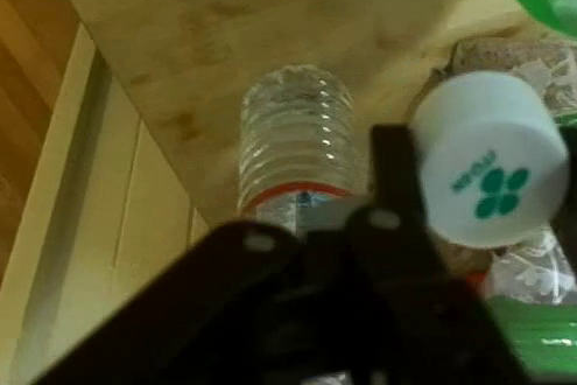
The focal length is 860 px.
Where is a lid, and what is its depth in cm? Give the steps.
Location: (490, 162)
Edges: (475, 72), (507, 245)
Size in pixels = sqrt((507 - 475)^2 + (245 - 72)^2) = 176 px
Actual size ≈ 3.4 cm
Depth = focal length * actual size / size in pixels = 860 * 3.4 / 176 = 16.6 cm
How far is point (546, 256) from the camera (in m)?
0.343
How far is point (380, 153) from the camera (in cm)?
15.3
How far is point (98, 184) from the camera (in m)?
0.987
